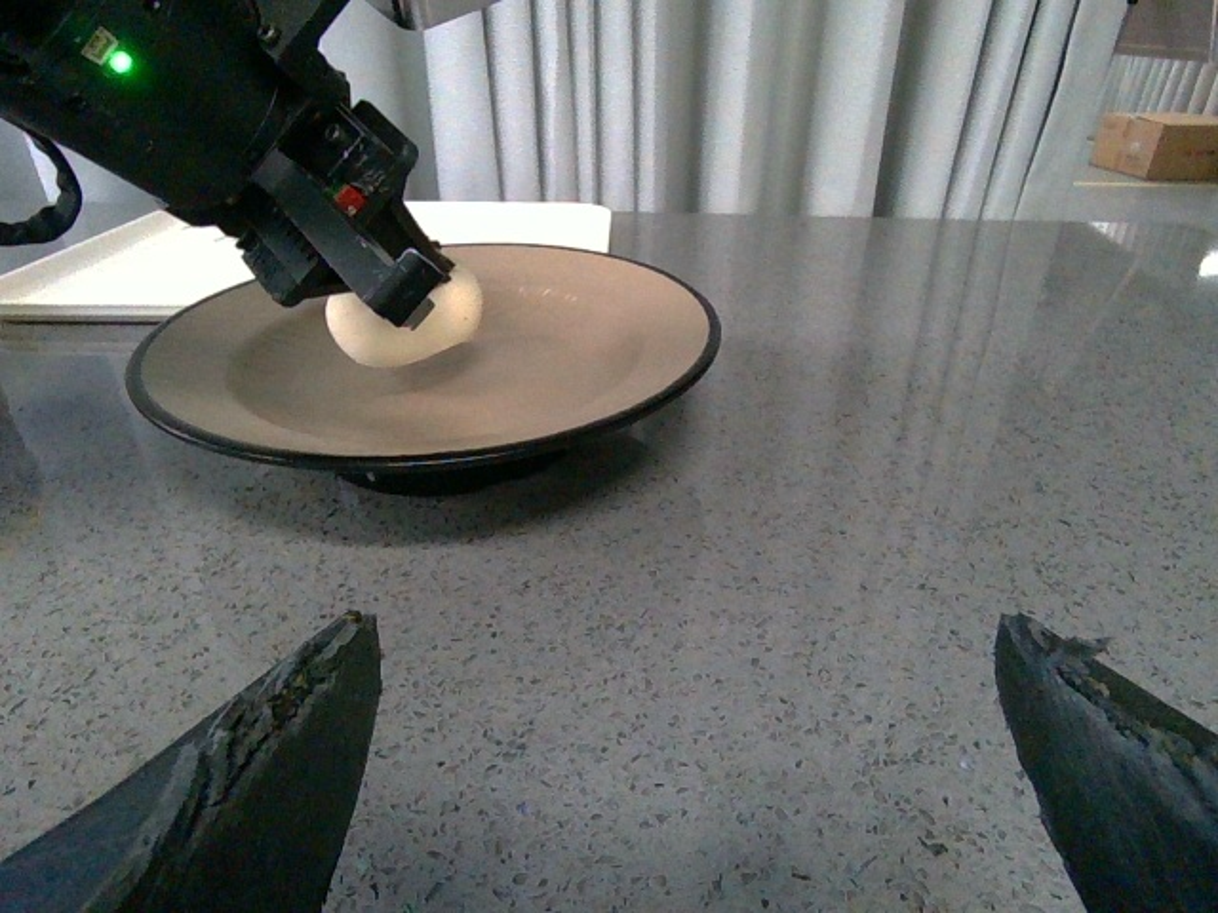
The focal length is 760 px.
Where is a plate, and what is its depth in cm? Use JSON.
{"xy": [569, 362], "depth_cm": 34.1}
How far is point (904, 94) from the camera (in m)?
0.661
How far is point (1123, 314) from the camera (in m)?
0.462
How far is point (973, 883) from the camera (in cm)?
15.7
